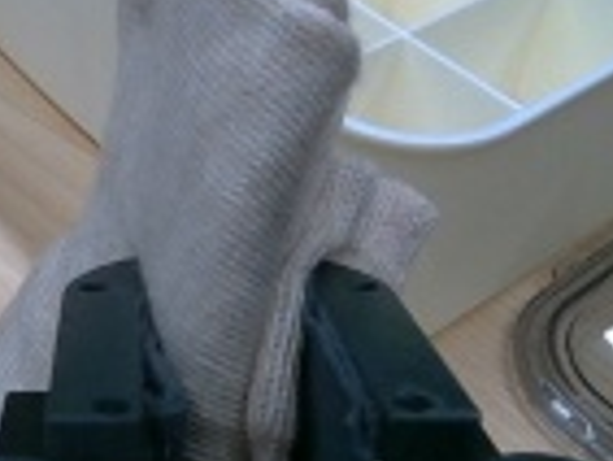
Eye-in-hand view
Prompt: How far does the spot at pixel <115, 241> lie from the point of view of this shot? Report lengths in cm.
Response: 11.3

Prompt: Depth reading at the beige knitted sock @ <223, 189>? Report lengths in cm.
Response: 9.1

Prompt: Between the spot at pixel <289, 67> and the beige knitted sock @ <223, 189>, what's the distance? Report lengths in cm.
Response: 1.3

Prompt: Seen from the camera, which is farther off, the spot at pixel <176, 328> or the spot at pixel <606, 445>?
Response: spot at pixel <606, 445>

Prompt: Guess how far the spot at pixel <384, 371> is from the lens. Report lengths in cm.
Response: 8.0

Prompt: Can you see whether the spot at pixel <289, 67> or the spot at pixel <463, 284> is farther from the camera?
Response: spot at pixel <463, 284>

Prompt: Q: distance between the spot at pixel <384, 371> and the spot at pixel <463, 284>? Report lengths in cm.
Response: 15.5

Prompt: How far does the spot at pixel <215, 215> lie from the point of view of this shot? Report lengths in cm.
Response: 9.1

